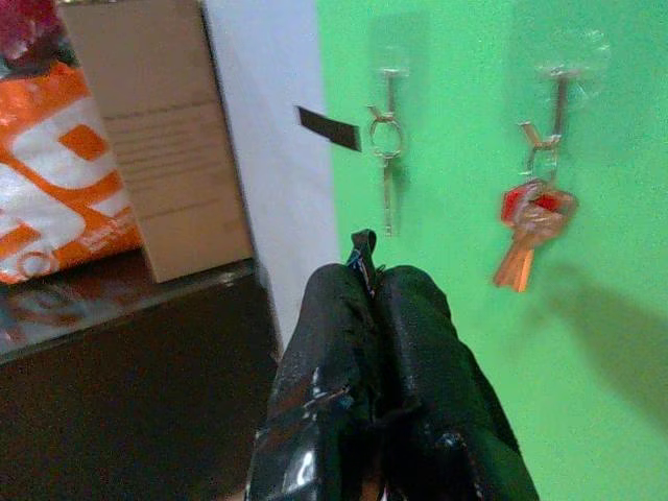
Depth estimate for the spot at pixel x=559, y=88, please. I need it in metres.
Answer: 0.143 m from the camera.
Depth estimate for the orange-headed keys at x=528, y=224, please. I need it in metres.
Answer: 0.161 m from the camera.
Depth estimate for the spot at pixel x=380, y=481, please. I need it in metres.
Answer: 0.061 m from the camera.
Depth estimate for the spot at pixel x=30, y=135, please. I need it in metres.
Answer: 0.638 m from the camera.
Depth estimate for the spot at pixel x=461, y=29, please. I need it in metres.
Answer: 0.174 m from the camera.
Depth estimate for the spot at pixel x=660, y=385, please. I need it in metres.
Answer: 0.141 m from the camera.
